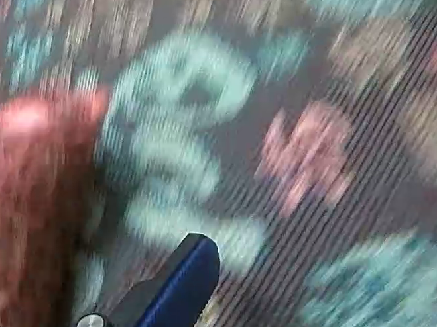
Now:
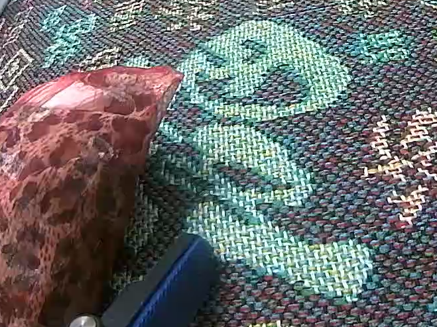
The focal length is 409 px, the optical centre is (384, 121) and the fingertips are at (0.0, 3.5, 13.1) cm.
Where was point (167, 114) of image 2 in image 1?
[109, 123]
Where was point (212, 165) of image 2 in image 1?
[144, 164]
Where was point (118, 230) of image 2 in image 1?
[74, 221]
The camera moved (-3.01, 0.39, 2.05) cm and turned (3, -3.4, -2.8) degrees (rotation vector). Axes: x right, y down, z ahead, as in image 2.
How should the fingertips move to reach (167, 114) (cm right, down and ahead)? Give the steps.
Match in image 1: (109, 123)
Lens distortion: too large to triangulate
Depth ≈ 13.4 cm
Right of the camera ≈ -7.9 cm
Down from the camera ≈ -0.2 cm
From the fingertips = (right, down, depth) - fingertips = (-7.9, -0.2, 13.4) - (0.0, 3.5, 13.1) = (-7.9, -3.7, 0.3) cm
If I closed now, would that point be between the fingertips? no
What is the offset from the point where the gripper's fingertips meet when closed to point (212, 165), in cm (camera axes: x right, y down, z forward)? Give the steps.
Match in image 1: (144, 164)
Lens distortion: too large to triangulate
Depth ≈ 12.2 cm
Right of the camera ≈ -5.5 cm
Down from the camera ≈ 1.4 cm
From the fingertips = (right, down, depth) - fingertips = (-5.5, 1.4, 12.2) - (0.0, 3.5, 13.1) = (-5.5, -2.1, -0.9) cm
If I closed now, would that point be between the fingertips? no
